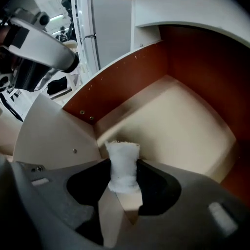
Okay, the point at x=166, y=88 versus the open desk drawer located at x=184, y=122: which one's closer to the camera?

The open desk drawer located at x=184, y=122, by the look of it.

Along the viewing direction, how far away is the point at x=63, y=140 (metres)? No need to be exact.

Roughly 0.10 metres from the viewpoint.

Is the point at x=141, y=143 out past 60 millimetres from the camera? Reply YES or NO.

YES.

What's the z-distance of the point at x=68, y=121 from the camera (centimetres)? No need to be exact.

13 centimetres from the camera.

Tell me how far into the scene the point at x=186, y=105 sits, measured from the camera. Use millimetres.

The camera is 134 millimetres from the point at x=186, y=105.

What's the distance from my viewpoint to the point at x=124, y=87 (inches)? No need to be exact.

That's 6 inches.

